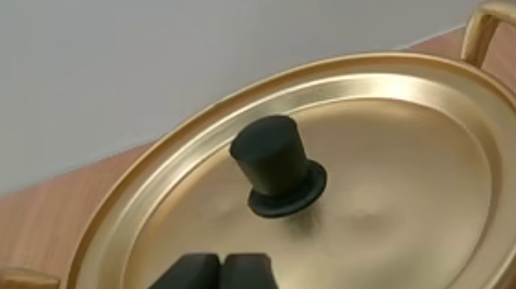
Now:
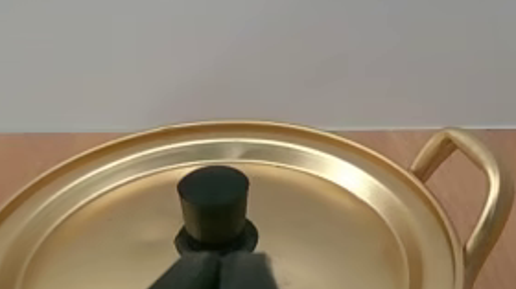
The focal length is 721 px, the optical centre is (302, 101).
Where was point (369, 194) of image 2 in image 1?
[427, 96]
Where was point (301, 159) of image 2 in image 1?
[349, 87]
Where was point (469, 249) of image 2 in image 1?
out of view
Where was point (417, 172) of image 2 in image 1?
[468, 58]
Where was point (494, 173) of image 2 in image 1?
out of view
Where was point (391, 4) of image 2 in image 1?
out of view
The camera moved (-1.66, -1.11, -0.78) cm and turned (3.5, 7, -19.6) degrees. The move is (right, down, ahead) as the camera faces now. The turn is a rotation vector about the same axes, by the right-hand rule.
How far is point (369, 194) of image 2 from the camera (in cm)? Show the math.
In image 1: (427, 96)
Lens distortion: small
With the camera's turn undone = (427, 96) rotated by (-3.5, -7, 19.6) degrees = (327, 166)
Parallax in x = 327 − 369 = -42 px
Pixels from centre = 327 − 302 = 25 px
Depth = (focal length × move right − pixels from centre × move ahead) / parallax = (721 × (-1.66) − 25 × (-0.78)) / (-42) = (-1196.86 − (-19.5)) / (-42) = -1177.36 / (-42) = 28.0 cm
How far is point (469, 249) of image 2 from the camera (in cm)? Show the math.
In image 1: out of view, so can't triangulate
Estimated depth ≈ 24.3 cm
